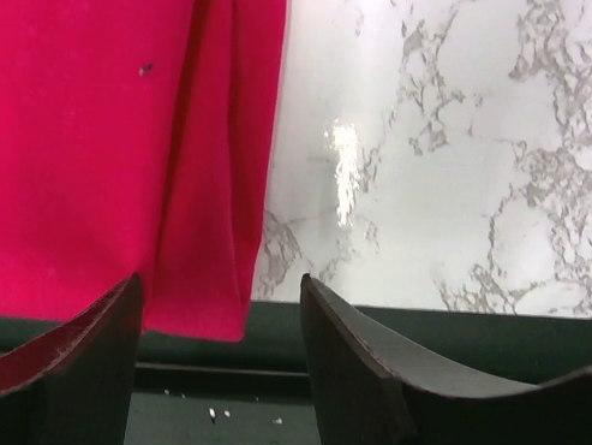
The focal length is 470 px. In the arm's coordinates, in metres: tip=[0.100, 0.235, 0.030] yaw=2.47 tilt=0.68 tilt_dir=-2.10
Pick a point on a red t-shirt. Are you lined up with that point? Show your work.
Red t-shirt: at (24, 113)
Where the gripper would land if lowered vertically: (223, 279)
Error right in the picture: about -0.066 m
Error up in the picture: about 0.055 m
Picture right, in the arm's axes = (cos(yaw), sin(yaw)) = (cos(2.47), sin(2.47)) = (-0.783, 0.622)
Picture up, in the arm's axes = (-sin(yaw), cos(yaw)) = (-0.622, -0.783)
Move = error right * picture right + error up * picture up = -0.066 * (-0.783, 0.622) + 0.055 * (-0.622, -0.783) = (0.017, -0.084) m
Goal = tip + move = (0.100, 0.235) + (0.017, -0.084) = (0.117, 0.151) m
Length of the move = sqrt(0.017^2 + (-0.084)^2) = 0.086 m
Lined up (within 0.02 m)? 0.086 >= 0.02, so no
